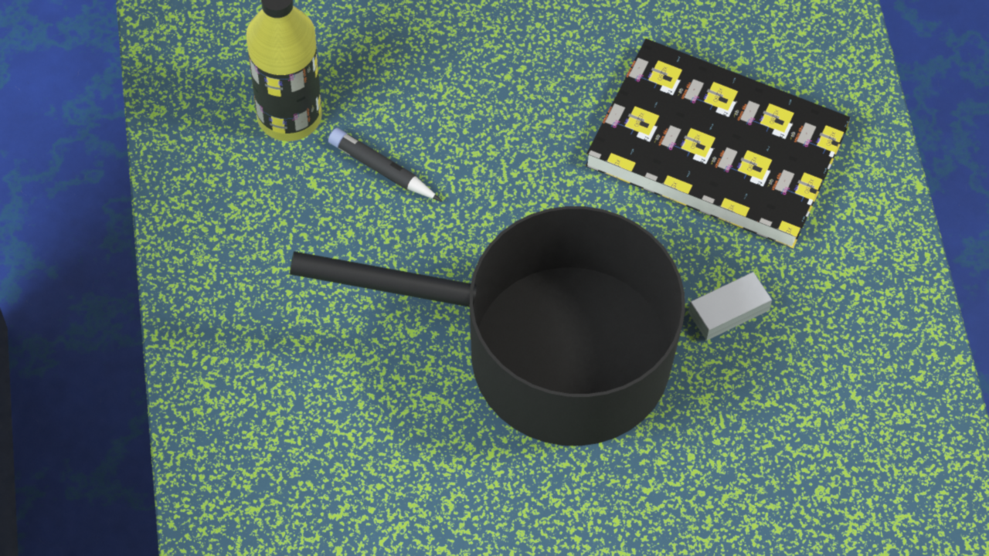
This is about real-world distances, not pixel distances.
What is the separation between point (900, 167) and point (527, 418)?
19.23 inches

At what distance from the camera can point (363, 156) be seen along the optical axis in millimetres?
2358

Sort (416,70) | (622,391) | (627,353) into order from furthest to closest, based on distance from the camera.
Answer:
(416,70)
(627,353)
(622,391)

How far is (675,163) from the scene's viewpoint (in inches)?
92.55

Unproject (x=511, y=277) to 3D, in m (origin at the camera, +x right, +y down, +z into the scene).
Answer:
(0.016, 0.000, 2.291)

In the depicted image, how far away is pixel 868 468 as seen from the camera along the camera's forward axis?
2.224 metres

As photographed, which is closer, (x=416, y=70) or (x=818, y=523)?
(x=818, y=523)

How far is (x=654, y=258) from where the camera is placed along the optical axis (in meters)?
2.228

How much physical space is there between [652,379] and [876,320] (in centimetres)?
27.3

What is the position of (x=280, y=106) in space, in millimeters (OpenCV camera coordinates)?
(-212, -169, 2326)

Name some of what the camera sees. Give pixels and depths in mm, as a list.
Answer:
- bottle [284,71]: 2270 mm
- block [729,306]: 2277 mm

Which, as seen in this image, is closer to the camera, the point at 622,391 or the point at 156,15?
the point at 622,391

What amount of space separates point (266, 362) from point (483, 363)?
0.225 metres

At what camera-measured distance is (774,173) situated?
7.702 ft

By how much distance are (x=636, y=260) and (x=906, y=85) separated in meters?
1.160

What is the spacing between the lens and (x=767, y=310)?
7.539ft

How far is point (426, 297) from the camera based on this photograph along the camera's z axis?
2175 millimetres

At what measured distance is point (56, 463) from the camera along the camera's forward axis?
3.003m
